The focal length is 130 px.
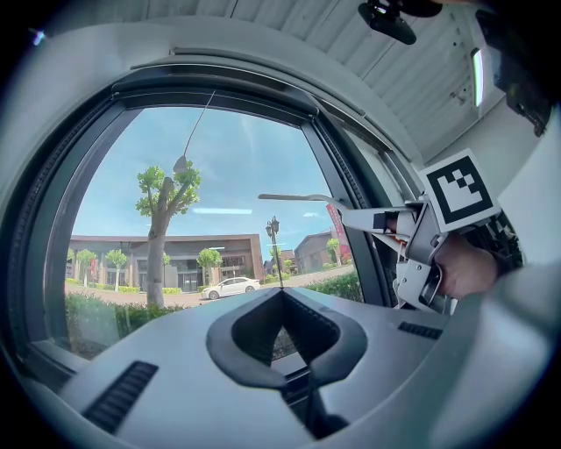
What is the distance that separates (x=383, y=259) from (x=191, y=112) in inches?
27.72

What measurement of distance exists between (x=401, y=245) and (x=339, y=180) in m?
0.284

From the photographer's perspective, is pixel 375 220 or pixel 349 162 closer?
pixel 375 220

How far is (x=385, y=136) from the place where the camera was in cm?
126.2

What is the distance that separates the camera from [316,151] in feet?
1.485

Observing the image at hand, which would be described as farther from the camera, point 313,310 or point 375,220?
point 375,220

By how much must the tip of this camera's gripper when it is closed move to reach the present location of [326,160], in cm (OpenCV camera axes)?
(15.0, -26.7, 30.0)

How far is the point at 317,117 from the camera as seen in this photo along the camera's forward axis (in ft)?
1.515

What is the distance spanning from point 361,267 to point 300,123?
1.996 feet

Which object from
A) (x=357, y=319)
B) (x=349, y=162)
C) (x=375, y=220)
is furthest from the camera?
(x=349, y=162)

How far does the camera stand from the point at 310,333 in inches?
2.76

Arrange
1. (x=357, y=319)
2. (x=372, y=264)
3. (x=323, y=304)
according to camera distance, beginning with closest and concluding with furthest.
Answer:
(x=357, y=319) < (x=323, y=304) < (x=372, y=264)

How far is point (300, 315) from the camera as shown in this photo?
0.080m

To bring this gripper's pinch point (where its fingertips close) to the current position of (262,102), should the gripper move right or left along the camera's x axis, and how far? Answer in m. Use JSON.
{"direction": "left", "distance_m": 0.070}

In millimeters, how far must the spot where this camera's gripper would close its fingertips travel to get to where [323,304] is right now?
40

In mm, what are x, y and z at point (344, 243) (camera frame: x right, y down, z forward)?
(183, 57, 352)

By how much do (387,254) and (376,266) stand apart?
13.4 cm

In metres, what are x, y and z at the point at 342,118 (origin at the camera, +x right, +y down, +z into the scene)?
(0.640, -1.076, 1.067)

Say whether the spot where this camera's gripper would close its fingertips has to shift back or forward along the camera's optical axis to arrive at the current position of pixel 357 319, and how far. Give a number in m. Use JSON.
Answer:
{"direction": "back", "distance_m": 0.055}

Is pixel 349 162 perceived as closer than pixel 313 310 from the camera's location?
No

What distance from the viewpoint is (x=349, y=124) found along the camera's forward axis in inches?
44.14

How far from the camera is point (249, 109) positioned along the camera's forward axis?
40.2 cm

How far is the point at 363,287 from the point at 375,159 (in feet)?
5.874

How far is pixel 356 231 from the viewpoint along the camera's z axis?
0.321 metres

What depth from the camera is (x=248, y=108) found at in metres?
0.397

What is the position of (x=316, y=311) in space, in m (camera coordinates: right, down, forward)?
(0.022, 0.052, 0.068)
